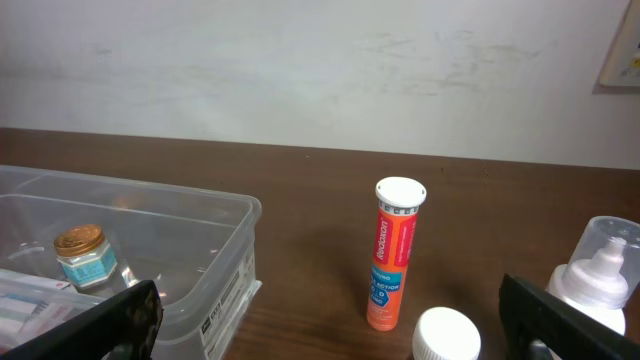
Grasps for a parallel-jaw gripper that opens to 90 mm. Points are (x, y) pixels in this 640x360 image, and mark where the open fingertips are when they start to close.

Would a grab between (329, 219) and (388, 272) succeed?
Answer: No

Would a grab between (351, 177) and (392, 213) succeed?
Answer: No

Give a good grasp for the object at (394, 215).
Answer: [[357, 217], [435, 230]]

